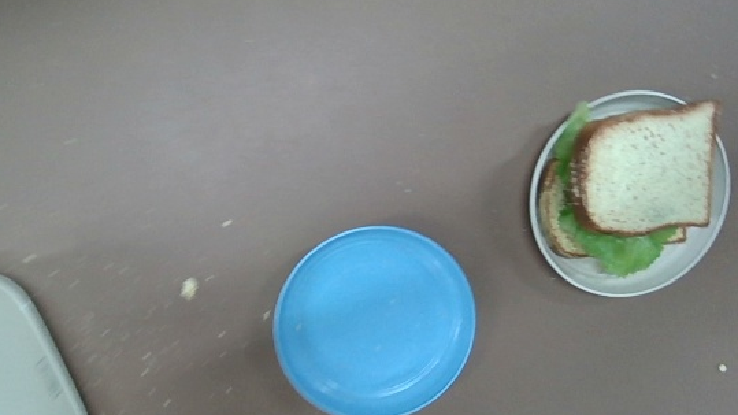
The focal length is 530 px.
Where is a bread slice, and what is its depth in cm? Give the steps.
Pixel: (642, 163)
Edge pixels: (640, 111), (657, 228)
Apparent size = √((657 − 640)² + (228 − 111)²) = 118 px
Actual size ≈ 10.9 cm
Depth = focal length × actual size / apparent size = 530 × 10.9 / 118 = 49.0 cm
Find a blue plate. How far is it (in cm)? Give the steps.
Pixel: (374, 326)
Edge pixels: (274, 323), (474, 323)
Apparent size = 474 − 274 = 200 px
Actual size ≈ 20.0 cm
Depth = focal length × actual size / apparent size = 530 × 20.0 / 200 = 53.0 cm
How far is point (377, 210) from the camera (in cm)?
52.3
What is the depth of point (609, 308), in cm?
55.4
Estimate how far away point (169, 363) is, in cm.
54.0
